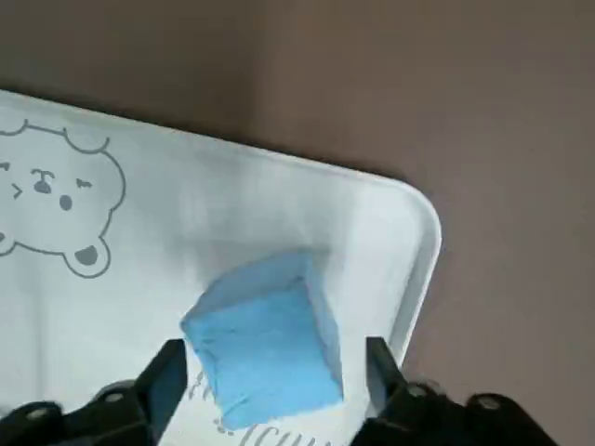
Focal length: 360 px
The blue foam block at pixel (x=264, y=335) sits 13 millimetres from the gripper's fingertips.
